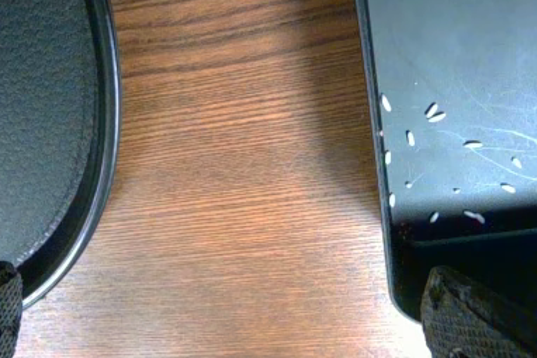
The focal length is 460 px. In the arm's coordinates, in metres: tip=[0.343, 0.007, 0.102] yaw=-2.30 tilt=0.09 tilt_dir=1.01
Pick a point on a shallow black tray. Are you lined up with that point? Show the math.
Shallow black tray: at (481, 35)
Where the gripper would land: (245, 92)
Error right in the image: about 0.088 m
Error up in the image: about 0.028 m
Image right, in the arm's axes = (cos(yaw), sin(yaw)) = (cos(-2.30), sin(-2.30)) = (-0.666, -0.746)
Image up, in the arm's axes = (-sin(yaw), cos(yaw)) = (0.746, -0.666)
Move = error right * image right + error up * image up = 0.088 * (-0.666, -0.746) + 0.028 * (0.746, -0.666) = (-0.038, -0.084) m
New position = tip + move = (0.343, 0.007) + (-0.038, -0.084) = (0.305, -0.077) m
Distance to move = sqrt((-0.038)^2 + (-0.084)^2) = 0.092 m
Lined up (within 0.02 m)? 0.092 >= 0.02, so no
